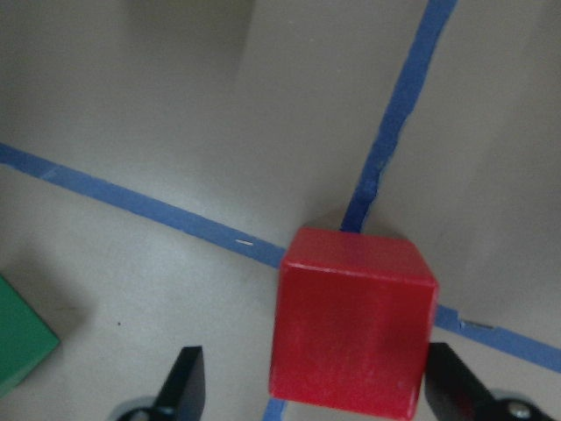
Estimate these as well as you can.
Q1. Give me the depth of the point at (113, 181). Use centimetres. No need to be exact. Tell me briefly.
A1. It's roughly 19 centimeters from the lens.

Q2. i need the depth for the point at (438, 44)
Use centimetres. No need to be exact. Tell me briefly.
A2. It's roughly 15 centimeters from the lens.

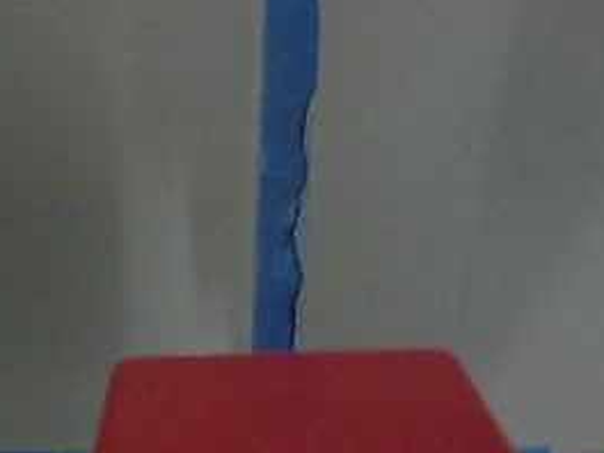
Q3. Give me the depth of the point at (92, 300). Use centimetres. No need to be exact. Tell me briefly.
A3. It's roughly 19 centimeters from the lens.

Q4. i need the depth for the point at (527, 197)
Use centimetres. No need to be exact. Tell me briefly.
A4. It's roughly 20 centimeters from the lens.

